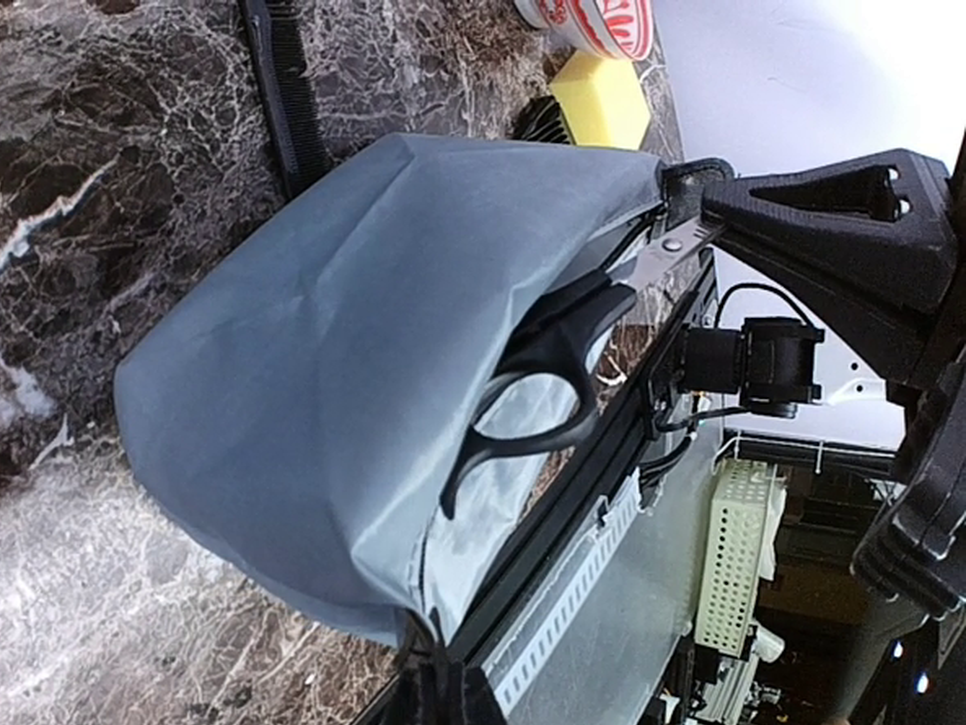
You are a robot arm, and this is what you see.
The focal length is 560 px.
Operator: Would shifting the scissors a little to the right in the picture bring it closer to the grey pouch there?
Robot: no
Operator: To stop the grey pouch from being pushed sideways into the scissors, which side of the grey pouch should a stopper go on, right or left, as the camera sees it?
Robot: right
